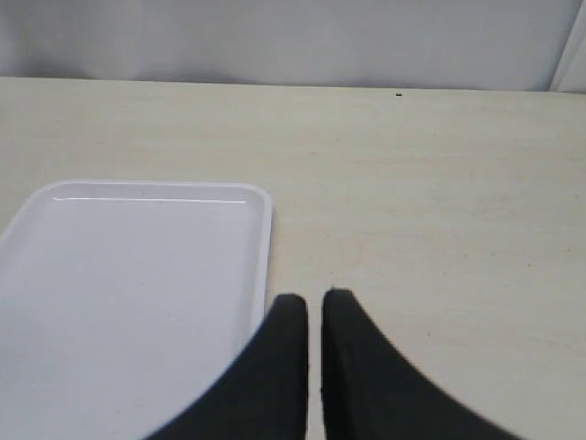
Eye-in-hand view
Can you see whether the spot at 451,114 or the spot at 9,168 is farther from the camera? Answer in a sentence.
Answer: Checking the spot at 451,114 against the spot at 9,168, the farther from the camera turns out to be the spot at 451,114.
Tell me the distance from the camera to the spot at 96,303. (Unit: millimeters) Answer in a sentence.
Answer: The spot at 96,303 is at a depth of 397 mm.
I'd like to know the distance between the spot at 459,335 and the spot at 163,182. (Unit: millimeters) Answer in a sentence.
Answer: Measured in 3D, the distance from the spot at 459,335 to the spot at 163,182 is 285 mm.
